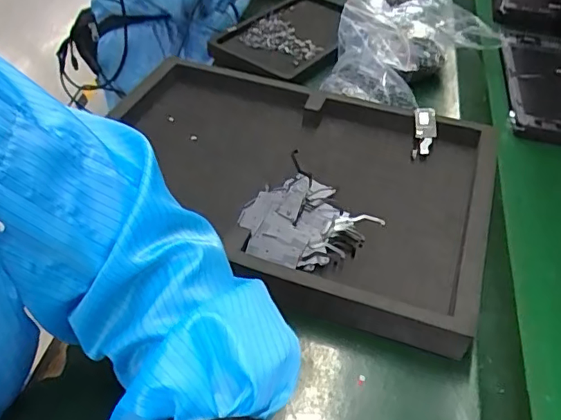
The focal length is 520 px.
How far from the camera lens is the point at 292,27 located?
0.784m

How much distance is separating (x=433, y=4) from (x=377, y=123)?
0.311 metres

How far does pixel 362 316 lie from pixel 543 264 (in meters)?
0.215

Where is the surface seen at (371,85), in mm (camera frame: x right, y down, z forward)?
(114, -155, 648)

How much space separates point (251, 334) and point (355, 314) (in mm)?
167

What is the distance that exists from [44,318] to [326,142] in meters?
0.379

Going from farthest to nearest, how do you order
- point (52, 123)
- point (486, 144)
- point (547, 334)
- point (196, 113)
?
point (196, 113), point (486, 144), point (547, 334), point (52, 123)

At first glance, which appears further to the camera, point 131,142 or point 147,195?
point 131,142

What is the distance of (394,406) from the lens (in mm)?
406

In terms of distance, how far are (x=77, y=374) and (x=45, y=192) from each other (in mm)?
212

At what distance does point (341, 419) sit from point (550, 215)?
331 millimetres

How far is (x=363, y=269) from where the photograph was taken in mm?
479

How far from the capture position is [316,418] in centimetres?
39.5

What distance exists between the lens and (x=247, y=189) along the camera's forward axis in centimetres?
56.0

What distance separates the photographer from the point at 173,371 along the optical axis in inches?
10.56

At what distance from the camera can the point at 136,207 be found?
0.303 metres

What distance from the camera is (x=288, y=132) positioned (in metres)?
0.611

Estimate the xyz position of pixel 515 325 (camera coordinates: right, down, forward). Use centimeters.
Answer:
(21.2, 10.4, 46.8)

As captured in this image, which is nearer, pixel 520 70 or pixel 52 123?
pixel 52 123

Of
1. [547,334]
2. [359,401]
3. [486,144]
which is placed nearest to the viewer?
[359,401]

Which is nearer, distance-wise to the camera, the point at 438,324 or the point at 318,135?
the point at 438,324

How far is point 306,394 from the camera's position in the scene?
40.8 centimetres

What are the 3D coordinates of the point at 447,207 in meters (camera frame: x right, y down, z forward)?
(0.170, -0.002, 0.528)
